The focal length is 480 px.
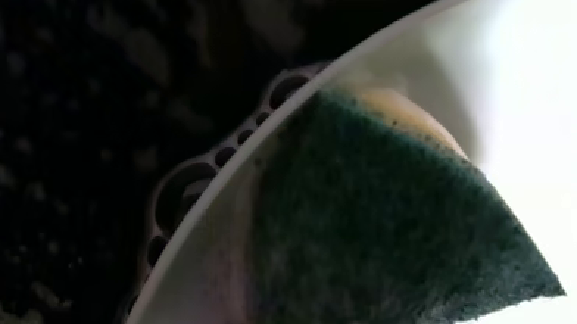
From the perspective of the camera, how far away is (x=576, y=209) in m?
0.12

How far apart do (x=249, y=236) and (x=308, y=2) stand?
0.04m

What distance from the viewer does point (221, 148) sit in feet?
0.27

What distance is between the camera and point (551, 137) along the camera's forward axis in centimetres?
10.7

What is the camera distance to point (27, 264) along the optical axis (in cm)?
7.7

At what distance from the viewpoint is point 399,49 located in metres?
0.09

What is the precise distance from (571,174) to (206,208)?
88 millimetres

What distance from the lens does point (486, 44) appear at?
9.4cm

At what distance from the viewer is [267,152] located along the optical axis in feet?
0.26

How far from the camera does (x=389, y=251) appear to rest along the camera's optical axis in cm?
7.2

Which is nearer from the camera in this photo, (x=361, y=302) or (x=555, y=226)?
(x=361, y=302)

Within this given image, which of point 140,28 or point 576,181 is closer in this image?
point 140,28

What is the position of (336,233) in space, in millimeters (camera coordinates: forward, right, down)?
(72, 7, 11)

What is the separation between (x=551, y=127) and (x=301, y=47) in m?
0.06

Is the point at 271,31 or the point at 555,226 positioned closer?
the point at 271,31

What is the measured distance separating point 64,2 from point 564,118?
101 millimetres

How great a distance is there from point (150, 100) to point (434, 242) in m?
0.05

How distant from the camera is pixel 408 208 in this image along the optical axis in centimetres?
7.3

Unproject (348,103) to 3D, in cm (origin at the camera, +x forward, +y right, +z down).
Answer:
(7.9, 1.0, -0.9)

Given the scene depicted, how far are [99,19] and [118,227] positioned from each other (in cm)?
3.3

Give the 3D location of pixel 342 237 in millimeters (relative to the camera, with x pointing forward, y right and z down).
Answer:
(72, 8, 12)
